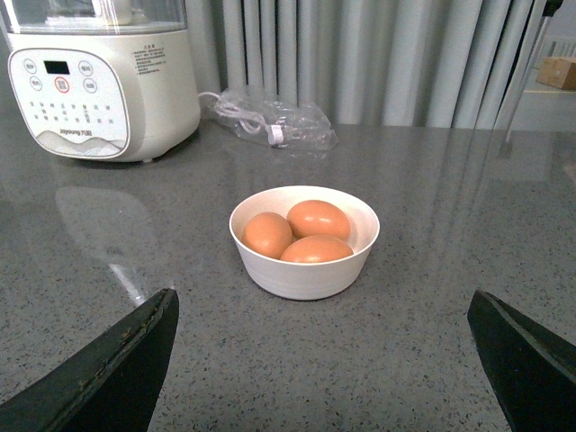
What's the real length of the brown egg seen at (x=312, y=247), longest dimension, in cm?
about 4.8 cm
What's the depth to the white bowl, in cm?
about 25.1 cm
